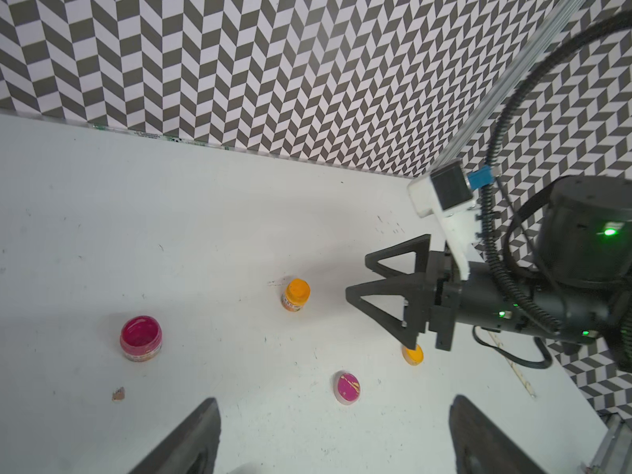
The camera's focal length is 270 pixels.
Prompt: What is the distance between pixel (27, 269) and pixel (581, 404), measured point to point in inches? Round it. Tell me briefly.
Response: I'd say 37 inches.

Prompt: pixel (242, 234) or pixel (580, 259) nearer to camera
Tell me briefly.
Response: It's pixel (580, 259).

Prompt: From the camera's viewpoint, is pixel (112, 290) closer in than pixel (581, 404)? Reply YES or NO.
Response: YES

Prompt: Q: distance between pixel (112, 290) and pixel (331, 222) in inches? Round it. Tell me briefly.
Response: 15 inches

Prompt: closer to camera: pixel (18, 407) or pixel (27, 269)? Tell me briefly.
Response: I'd say pixel (18, 407).

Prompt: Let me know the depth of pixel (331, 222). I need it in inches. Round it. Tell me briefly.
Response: Its depth is about 22 inches.

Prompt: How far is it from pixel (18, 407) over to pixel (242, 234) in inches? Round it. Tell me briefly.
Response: Close to 11 inches.

